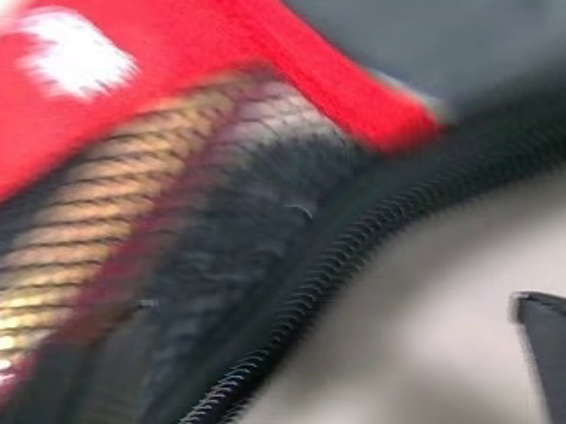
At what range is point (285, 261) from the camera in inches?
5.41

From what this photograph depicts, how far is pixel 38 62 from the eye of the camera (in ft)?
0.60

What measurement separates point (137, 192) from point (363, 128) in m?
0.05

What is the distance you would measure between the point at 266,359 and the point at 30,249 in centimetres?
6.4

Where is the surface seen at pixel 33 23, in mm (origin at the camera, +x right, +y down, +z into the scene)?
(-69, -52, 190)

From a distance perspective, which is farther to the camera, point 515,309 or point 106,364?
point 515,309

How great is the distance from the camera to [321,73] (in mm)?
152

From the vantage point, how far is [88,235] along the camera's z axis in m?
0.15

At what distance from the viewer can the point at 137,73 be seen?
0.17 meters

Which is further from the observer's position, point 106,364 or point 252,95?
point 252,95

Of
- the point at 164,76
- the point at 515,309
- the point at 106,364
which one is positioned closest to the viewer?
the point at 106,364

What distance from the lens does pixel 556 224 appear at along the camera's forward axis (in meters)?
0.13

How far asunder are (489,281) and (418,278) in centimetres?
1.3

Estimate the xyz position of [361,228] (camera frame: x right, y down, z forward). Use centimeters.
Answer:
(1.6, 0.4, 13.7)

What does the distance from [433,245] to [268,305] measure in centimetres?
3.5

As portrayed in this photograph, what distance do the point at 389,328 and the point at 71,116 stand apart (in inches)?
3.77

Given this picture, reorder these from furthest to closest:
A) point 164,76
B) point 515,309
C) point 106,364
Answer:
point 164,76
point 515,309
point 106,364

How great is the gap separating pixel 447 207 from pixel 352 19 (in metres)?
0.05

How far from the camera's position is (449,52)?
0.480 ft

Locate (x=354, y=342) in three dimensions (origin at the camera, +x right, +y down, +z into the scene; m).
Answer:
(0.014, 0.026, 0.134)

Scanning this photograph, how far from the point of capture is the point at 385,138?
14.2 centimetres

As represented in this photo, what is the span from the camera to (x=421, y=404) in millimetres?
127
